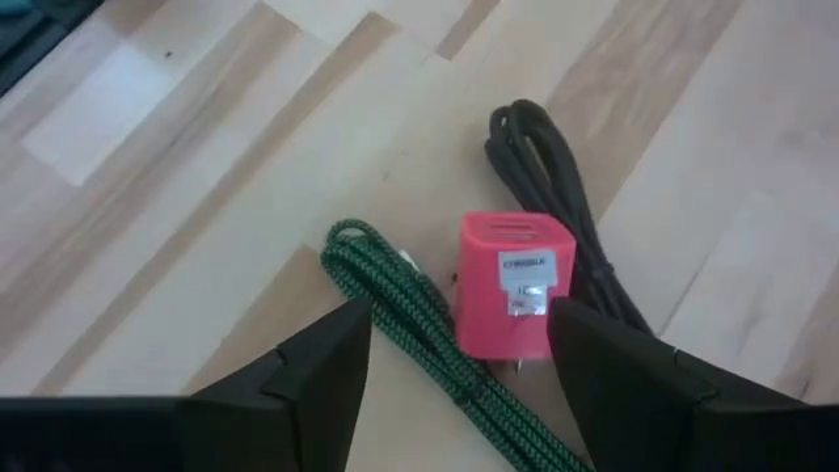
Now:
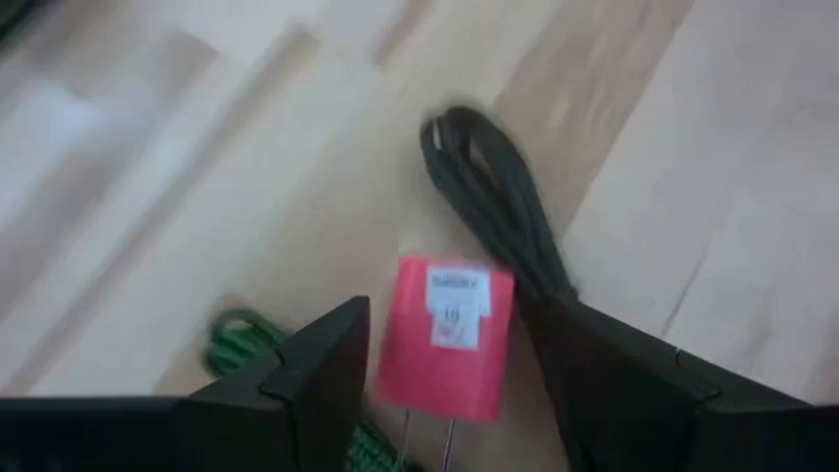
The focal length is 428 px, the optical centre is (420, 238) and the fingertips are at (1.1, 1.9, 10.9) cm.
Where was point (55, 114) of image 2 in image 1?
[143, 74]
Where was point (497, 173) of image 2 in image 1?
[551, 163]
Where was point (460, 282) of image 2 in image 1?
[529, 262]
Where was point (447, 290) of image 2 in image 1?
[518, 269]
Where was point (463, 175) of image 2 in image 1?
[525, 161]
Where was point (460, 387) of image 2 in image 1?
[531, 341]
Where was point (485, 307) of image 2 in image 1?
[552, 277]
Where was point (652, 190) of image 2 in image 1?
[677, 188]
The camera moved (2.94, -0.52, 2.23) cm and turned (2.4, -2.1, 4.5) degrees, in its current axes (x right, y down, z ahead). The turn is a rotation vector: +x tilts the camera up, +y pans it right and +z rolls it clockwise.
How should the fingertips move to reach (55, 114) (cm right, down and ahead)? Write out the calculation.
Same point in image 1: (143, 74)
Lens distortion: small
Corrected for the turn = (143, 74) rotated by (-2.4, 2.1, -4.5) degrees = (158, 118)
Disparity in x = 158 - 55 = 103 px
Pixels from centre = 158 - 420 = -262 px
Depth = (focal length · move right - pixels from centre · move ahead) / disparity = (428 · 2.94 - (-262) · 2.23) / 103 = (1258.32 - (-584.26)) / 103 = 1842.58 / 103 = 17.9 cm
Right of the camera ≈ -15.5 cm
Down from the camera ≈ -5.3 cm
Offset = (right, down, depth) - fingertips = (-15.5, -5.3, 17.9) - (1.1, 1.9, 10.9) = (-16.6, -7.2, 7.0) cm
Is that point where the fingertips would close? no
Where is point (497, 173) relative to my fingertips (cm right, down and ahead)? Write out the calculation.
Same point in image 1: (551, 163)
Lens distortion: small
Corrected for the turn = (551, 163) rotated by (-2.4, 2.1, -4.5) degrees = (562, 170)
Disparity in x = 562 - 497 = 65 px
Pixels from centre = 562 - 420 = 142 px
Depth = (focal length · move right - pixels from centre · move ahead) / disparity = (428 · 2.94 - 142 · 2.23) / 65 = (1258.32 - 316.66) / 65 = 941.66 / 65 = 14.5 cm
Right of the camera = (x - centre x) · depth / focal length = (497 - 420) · 14.5 / 428 = 2.6 cm
Down from the camera = (y - centre y) · depth / focal length = (173 - 238) · 14.5 / 428 = -2.2 cm
Offset = (right, down, depth) - fingertips = (2.6, -2.2, 14.5) - (1.1, 1.9, 10.9) = (1.5, -4.1, 3.6) cm
Is that point where the fingertips would close? no
